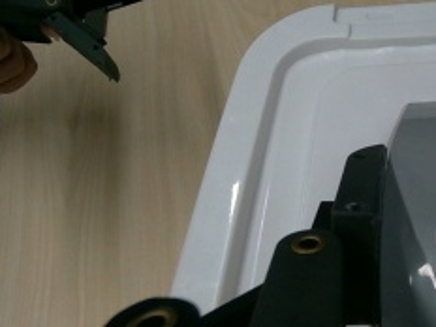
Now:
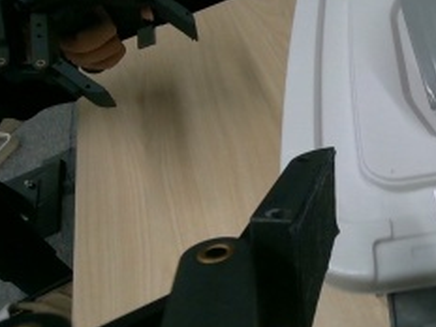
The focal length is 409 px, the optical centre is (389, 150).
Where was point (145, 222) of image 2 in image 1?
[45, 323]
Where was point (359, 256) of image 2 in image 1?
out of view
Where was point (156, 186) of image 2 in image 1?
[70, 265]
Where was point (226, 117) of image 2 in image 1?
[172, 168]
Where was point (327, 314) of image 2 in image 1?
out of view
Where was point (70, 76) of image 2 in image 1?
out of view
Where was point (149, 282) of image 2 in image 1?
out of view
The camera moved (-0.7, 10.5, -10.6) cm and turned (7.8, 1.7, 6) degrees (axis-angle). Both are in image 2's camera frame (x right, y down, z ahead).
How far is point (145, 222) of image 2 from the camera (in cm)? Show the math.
Same point in image 1: (45, 323)
Lens distortion: small
Corrected for the turn = (45, 323) rotated by (-7.8, -1.7, -6) degrees = (20, 440)
Disparity in y = 440 − 222 = 218 px
Pixels from centre = 440 − 150 = 290 px
Depth = (focal length × move down − pixels from centre × move ahead) ÷ disparity = (409 × 10.5 − 290 × (-10.6)) ÷ 218 = (4294.5 − (-3074)) ÷ 218 = 7368.5 ÷ 218 = 33.8 cm
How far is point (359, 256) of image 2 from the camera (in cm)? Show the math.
Same point in image 1: out of view, so can't triangulate
Estimated depth ≈ 14.7 cm
